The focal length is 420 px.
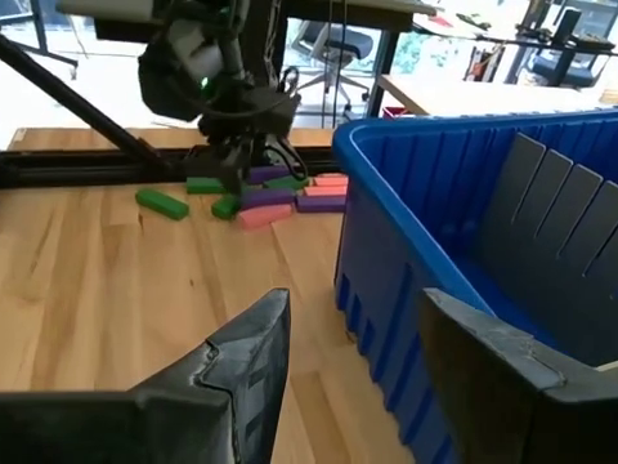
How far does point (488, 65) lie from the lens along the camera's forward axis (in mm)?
3561

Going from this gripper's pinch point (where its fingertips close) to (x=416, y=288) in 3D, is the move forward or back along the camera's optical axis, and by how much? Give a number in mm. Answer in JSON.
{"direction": "forward", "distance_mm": 186}

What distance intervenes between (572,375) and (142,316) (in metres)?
0.435

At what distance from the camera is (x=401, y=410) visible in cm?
36.6

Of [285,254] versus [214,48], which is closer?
[214,48]

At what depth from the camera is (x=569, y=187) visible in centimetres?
41.1

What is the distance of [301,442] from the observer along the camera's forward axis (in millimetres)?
353

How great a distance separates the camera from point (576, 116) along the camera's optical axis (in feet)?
1.504

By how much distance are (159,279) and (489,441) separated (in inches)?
17.91

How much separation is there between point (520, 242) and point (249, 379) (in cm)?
48.1

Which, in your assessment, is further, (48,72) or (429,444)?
(48,72)

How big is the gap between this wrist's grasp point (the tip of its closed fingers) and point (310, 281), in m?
0.402

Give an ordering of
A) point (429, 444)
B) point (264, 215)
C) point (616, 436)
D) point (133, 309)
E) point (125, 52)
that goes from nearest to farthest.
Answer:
point (616, 436) < point (429, 444) < point (133, 309) < point (264, 215) < point (125, 52)

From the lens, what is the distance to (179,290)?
1.536ft

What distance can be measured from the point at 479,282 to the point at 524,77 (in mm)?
3631

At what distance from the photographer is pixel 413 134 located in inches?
15.90

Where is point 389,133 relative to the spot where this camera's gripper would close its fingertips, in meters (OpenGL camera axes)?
(0.064, 0.113, -0.287)

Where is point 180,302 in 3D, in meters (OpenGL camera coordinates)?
(-0.139, -0.076, -0.455)

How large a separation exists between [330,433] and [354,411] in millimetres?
32

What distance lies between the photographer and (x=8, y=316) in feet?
1.344

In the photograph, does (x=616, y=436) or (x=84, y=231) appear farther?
(x=84, y=231)

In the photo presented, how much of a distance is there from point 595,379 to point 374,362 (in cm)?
35.2

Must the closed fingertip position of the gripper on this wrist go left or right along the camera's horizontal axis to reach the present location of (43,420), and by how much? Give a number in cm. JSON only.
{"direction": "left", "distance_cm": 3.6}

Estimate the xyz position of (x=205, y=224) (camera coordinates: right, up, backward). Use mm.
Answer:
(-140, 10, -567)

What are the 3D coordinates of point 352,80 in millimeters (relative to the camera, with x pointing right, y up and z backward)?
(329, 1149, -3149)

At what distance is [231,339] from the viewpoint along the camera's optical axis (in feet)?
0.246

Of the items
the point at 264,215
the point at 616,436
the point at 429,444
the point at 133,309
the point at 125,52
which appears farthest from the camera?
the point at 125,52
